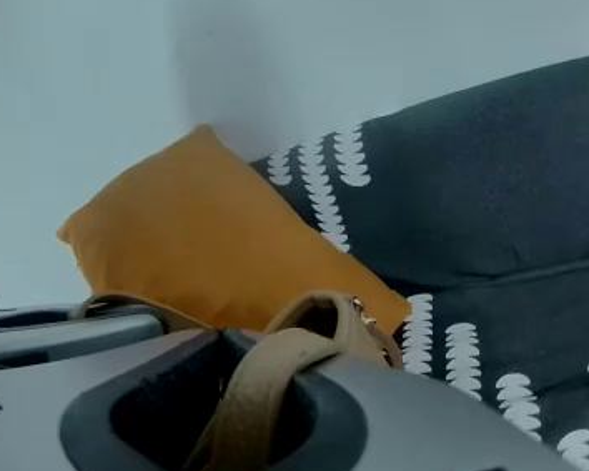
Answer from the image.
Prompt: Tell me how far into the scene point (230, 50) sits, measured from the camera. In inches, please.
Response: ~15.6 inches.

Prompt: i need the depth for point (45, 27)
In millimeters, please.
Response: ~359 millimeters.

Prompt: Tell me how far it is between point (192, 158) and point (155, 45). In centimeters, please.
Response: ~31.4 centimeters.

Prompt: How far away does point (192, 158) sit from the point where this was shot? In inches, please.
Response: ~15.4 inches.

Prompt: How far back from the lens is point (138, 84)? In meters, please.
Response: ~0.463 meters.

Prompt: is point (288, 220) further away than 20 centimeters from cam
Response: Yes.

